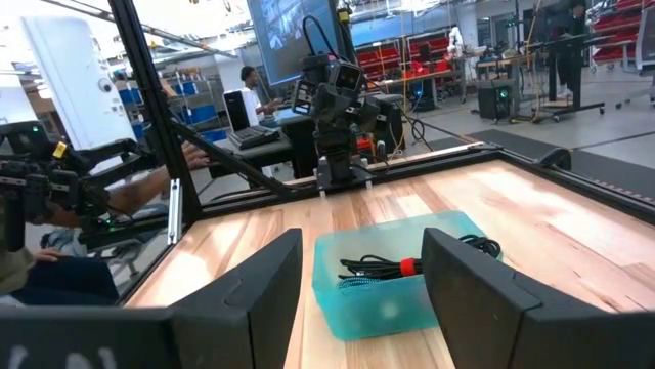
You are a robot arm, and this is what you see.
Query: Is the translucent teal tray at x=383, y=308 still farther away than 3 inches along the line the tool tip is pointing?
Result: Yes
Query: Do I correct left or right to get aligned with the translucent teal tray?
Result: Right
Query: Looking at the wrist feed, should the fingers be moved up or down to point at the translucent teal tray?
Result: Down
